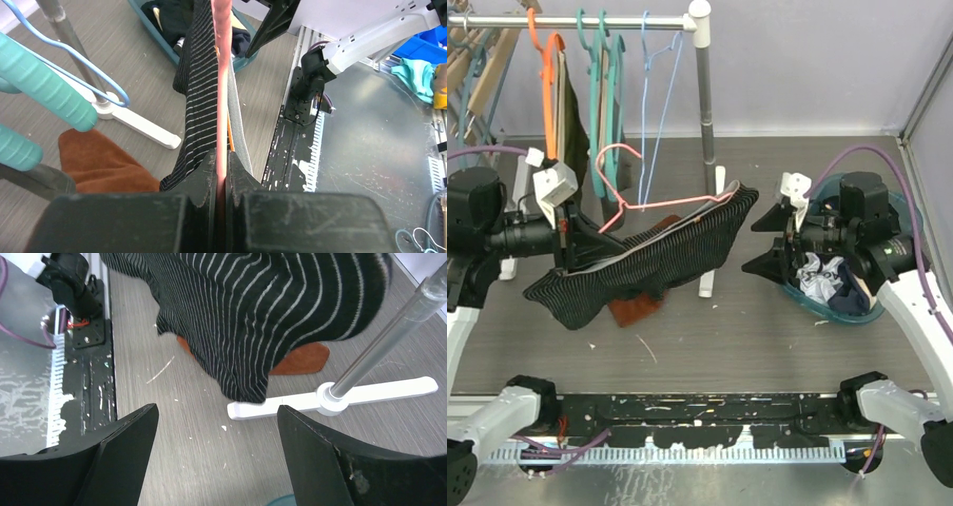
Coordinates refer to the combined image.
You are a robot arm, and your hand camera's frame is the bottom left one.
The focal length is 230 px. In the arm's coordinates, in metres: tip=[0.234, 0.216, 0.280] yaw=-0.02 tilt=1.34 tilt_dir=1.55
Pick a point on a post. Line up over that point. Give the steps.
Post: pixel (379, 342)
Spot straight below the gripper: (221, 462)
Gap right in the image ≈ 0.185 m
Gap up in the image ≈ 0.106 m
Image right, in the arm's axes = (cos(yaw), sin(yaw)) = (cos(-0.02), sin(-0.02)) = (1.000, -0.020)
Image up, in the arm's axes = (-sin(yaw), cos(yaw)) = (0.020, 1.000)
Move = gap right * image right + gap up * image up = 0.185 * (1.000, -0.020) + 0.106 * (0.020, 1.000) = (0.187, 0.102) m
Target = tip + move = (0.234, 0.216) + (0.187, 0.102) = (0.421, 0.318) m
Length of the move = sqrt(0.187^2 + 0.102^2) = 0.213 m
Lined up already (within 0.02 m)? 0.213 >= 0.02, so no
